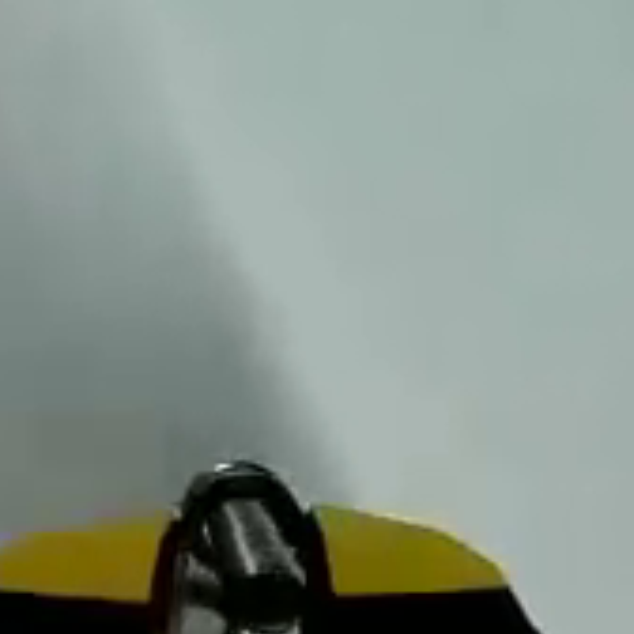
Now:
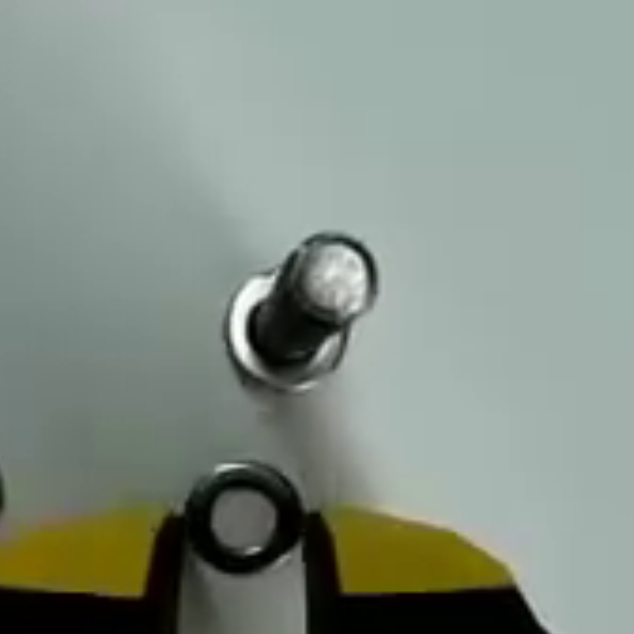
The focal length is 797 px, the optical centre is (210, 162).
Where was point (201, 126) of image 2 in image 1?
[176, 286]
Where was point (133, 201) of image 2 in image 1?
[107, 357]
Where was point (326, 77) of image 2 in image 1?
[301, 242]
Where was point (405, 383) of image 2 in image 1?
hidden
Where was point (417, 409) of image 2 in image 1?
hidden
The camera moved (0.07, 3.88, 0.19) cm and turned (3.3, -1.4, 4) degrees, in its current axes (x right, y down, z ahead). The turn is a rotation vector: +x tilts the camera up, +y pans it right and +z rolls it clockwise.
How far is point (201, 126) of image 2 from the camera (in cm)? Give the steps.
Match in image 1: (176, 286)
Lens distortion: small
Corrected for the turn = (176, 286) rotated by (-3.3, 1.4, -4) degrees = (206, 335)
Disparity in y = 335 - 126 = 209 px
Pixels from centre = 335 - 162 = 173 px
Depth = (focal length * move down - pixels from centre * move ahead) / disparity = (797 * 3.88 - 173 * 0.19) / 209 = (3092.36 - 32.87) / 209 = 3059.49 / 209 = 14.6 cm
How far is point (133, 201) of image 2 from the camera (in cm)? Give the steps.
Match in image 1: (107, 357)
Lens distortion: small
Corrected for the turn = (107, 357) rotated by (-3.3, 1.4, -4) degrees = (141, 412)
Disparity in y = 412 - 201 = 211 px
Pixels from centre = 412 - 162 = 250 px
Depth = (focal length * move down - pixels from centre * move ahead) / disparity = (797 * 3.88 - 250 * 0.19) / 211 = (3092.36 - 47.5) / 211 = 3044.86 / 211 = 14.4 cm
